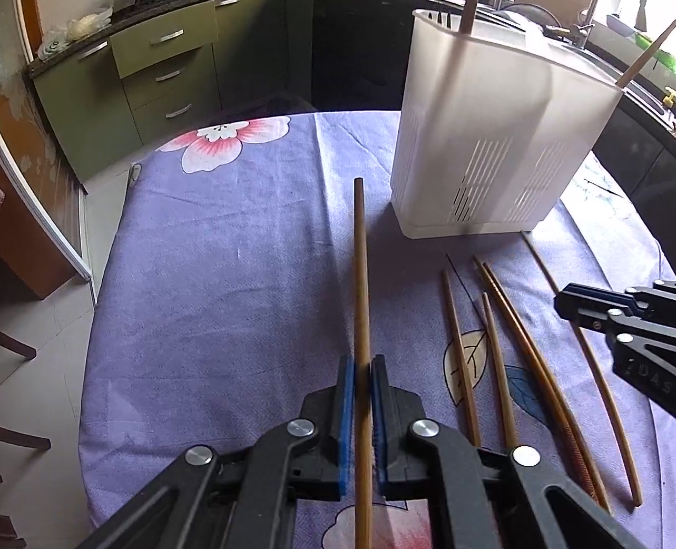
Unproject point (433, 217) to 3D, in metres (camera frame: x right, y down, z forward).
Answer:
(0.068, -0.042, 0.224)

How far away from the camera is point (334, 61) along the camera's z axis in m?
1.234

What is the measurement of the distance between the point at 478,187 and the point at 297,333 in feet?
0.504

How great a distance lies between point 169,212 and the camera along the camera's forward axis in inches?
10.30

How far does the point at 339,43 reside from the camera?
1128mm

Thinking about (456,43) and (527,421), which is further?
(527,421)

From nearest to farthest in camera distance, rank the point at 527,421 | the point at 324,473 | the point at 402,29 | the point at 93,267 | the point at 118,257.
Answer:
the point at 324,473 → the point at 527,421 → the point at 118,257 → the point at 402,29 → the point at 93,267

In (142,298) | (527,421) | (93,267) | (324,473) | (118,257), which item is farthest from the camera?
(93,267)

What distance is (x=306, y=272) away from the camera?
227 mm

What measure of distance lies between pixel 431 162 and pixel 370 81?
1199 mm

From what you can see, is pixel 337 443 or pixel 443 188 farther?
pixel 443 188

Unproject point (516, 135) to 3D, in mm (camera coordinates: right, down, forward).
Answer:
(106, -85, 161)

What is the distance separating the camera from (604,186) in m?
0.317

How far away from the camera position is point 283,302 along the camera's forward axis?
0.214 metres

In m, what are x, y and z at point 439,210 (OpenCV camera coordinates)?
(0.071, -0.046, 0.218)

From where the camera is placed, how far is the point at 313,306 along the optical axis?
21.2 cm

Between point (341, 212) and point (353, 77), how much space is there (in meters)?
1.235

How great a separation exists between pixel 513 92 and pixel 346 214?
158mm

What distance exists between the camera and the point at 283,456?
0.223ft

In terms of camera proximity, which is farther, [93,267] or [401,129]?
[93,267]

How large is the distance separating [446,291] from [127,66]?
1.542m

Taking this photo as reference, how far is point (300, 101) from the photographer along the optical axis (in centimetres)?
166.3

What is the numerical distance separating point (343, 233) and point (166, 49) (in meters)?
1.453
